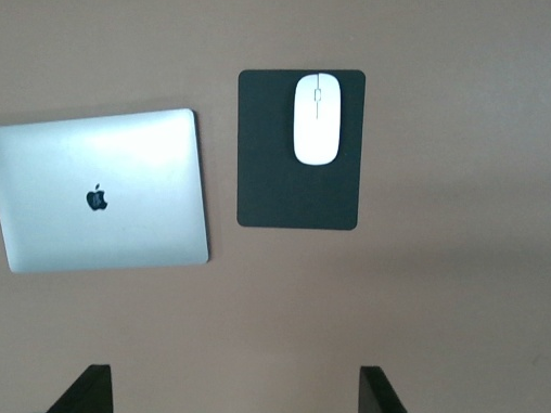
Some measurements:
Need depth of point (x=400, y=312) from the camera. Use a full sentence.
Answer:
Looking through the camera, point (x=400, y=312) is about 590 mm away.
How far do you reckon point (x=488, y=351) is from point (x=257, y=152)? Tell me briefly.
Answer:
Straight-line distance, point (x=488, y=351) to point (x=257, y=152): 429 mm.
Depth reading at point (x=34, y=266)? Use a full sentence.
Answer:
Point (x=34, y=266) lies at roughly 610 mm from the camera.
Please compute the straight-line distance between point (x=3, y=195) and point (x=140, y=337). Use a full sentence.
Answer:
A straight line from point (x=3, y=195) to point (x=140, y=337) would be 289 mm long.
How far is point (x=34, y=266) away from point (x=400, y=312)? Use a full sentence.
Answer:
Measured in 3D, the distance from point (x=34, y=266) to point (x=400, y=312) is 542 mm.
How far is point (x=257, y=152) from where the picture was taken? Use a full sentence.
Answer:
The scene depth at point (x=257, y=152) is 573 mm.
So is point (x=545, y=341) further from the camera than 900 mm, would you say? (Y/N)
Answer:
N
